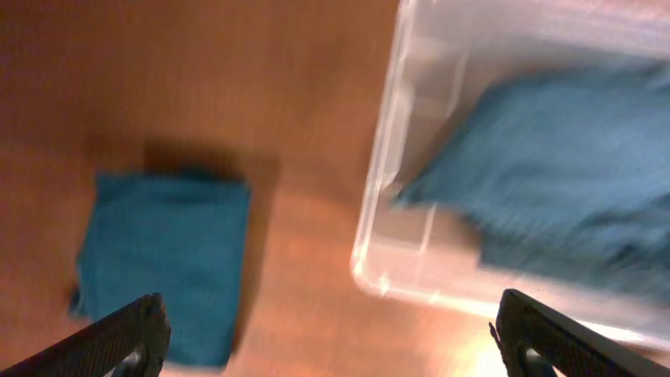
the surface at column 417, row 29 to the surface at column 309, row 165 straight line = 20.5 cm
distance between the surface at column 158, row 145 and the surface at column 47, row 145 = 14.8 cm
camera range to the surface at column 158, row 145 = 43.0 cm
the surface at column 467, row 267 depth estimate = 41.9 cm
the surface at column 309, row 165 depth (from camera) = 42.3 cm
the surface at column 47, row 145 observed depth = 43.5 cm
